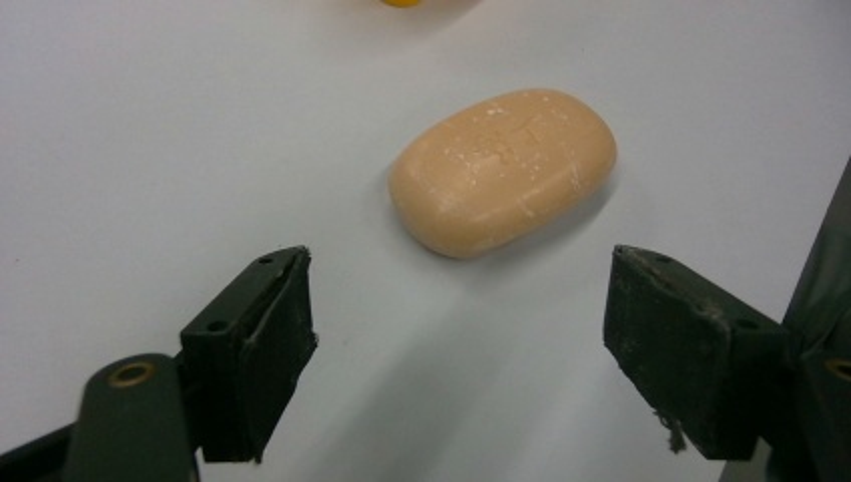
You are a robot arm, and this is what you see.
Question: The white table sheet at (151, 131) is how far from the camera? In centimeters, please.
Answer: 18.8cm

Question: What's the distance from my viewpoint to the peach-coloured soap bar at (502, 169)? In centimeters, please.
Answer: 14.9cm

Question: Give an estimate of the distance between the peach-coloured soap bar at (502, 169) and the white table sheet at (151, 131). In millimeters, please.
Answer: 152mm

